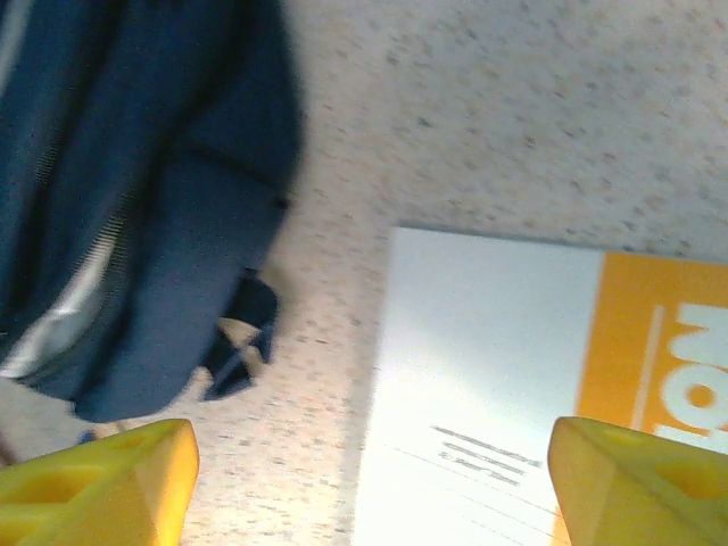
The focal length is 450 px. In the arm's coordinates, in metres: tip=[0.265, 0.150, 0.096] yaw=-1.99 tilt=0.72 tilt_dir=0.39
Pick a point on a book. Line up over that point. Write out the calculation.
Book: at (509, 336)
Where the gripper would land: (492, 374)
Error right in the picture ≈ 0.007 m
Error up in the picture ≈ 0.014 m
Picture right, in the arm's axes = (cos(yaw), sin(yaw)) = (cos(-1.99), sin(-1.99)) = (-0.407, -0.913)
Picture up, in the arm's axes = (-sin(yaw), cos(yaw)) = (0.913, -0.407)
Move = error right × picture right + error up × picture up = 0.007 × (-0.407, -0.913) + 0.014 × (0.913, -0.407) = (0.010, -0.012) m
Target = tip + move = (0.265, 0.150) + (0.010, -0.012) = (0.275, 0.138) m
Length of the move = √(0.010² + (-0.012)²) = 0.016 m
Already lined up (within 0.02 m)? 0.016 < 0.02, so yes
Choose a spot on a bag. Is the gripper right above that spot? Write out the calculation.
Bag: at (150, 114)
Where the gripper would land: (492, 374)
Error right in the picture ≈ -0.110 m
Error up in the picture ≈ 0.099 m
Picture right, in the arm's axes = (cos(yaw), sin(yaw)) = (cos(-1.99), sin(-1.99)) = (-0.407, -0.913)
Picture up, in the arm's axes = (-sin(yaw), cos(yaw)) = (0.913, -0.407)
Move = error right × picture right + error up × picture up = -0.110 × (-0.407, -0.913) + 0.099 × (0.913, -0.407) = (0.135, 0.060) m
Target = tip + move = (0.265, 0.150) + (0.135, 0.060) = (0.400, 0.210) m
Length of the move = √(0.135² + 0.060²) = 0.148 m
Lined up (within 0.02 m)? 0.148 ≥ 0.02, so no
